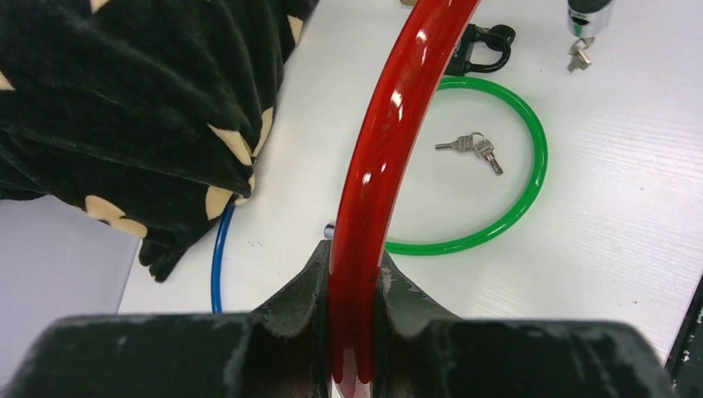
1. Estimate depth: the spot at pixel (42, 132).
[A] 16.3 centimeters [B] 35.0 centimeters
B
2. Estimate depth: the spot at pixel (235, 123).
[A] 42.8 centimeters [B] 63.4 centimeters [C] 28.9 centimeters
A
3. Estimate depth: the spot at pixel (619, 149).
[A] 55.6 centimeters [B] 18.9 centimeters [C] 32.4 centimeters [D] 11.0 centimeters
C
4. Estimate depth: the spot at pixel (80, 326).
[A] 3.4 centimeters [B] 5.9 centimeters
A
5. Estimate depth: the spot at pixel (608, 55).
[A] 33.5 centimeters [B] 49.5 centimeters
A
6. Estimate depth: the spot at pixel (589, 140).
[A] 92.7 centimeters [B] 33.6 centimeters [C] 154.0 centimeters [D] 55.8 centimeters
B
